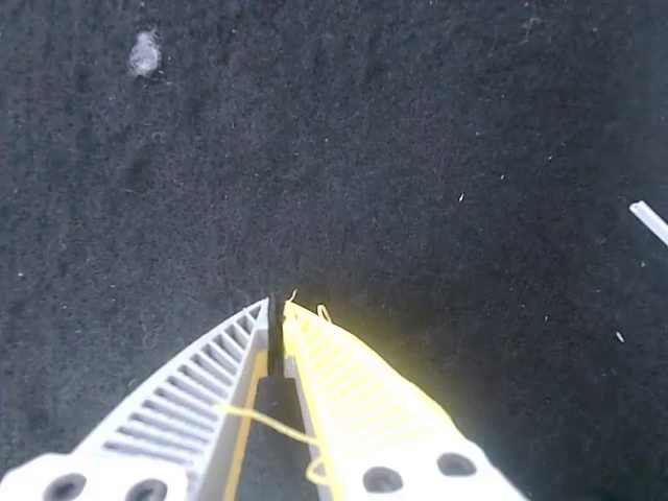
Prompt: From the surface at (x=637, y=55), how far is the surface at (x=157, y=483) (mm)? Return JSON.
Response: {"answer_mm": 166}

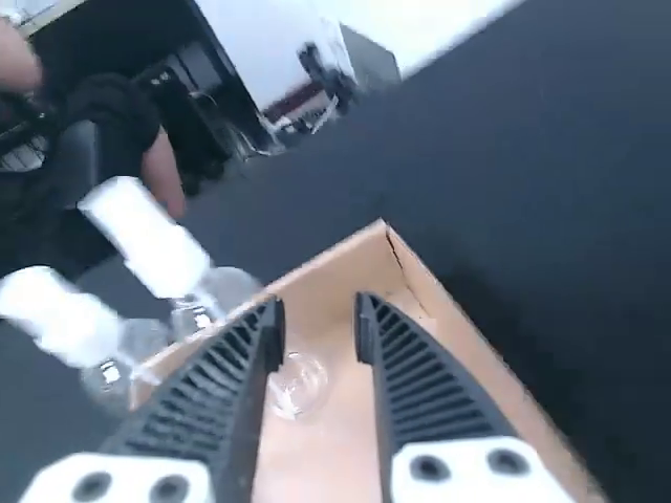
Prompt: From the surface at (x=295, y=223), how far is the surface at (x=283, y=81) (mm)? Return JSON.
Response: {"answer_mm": 1464}

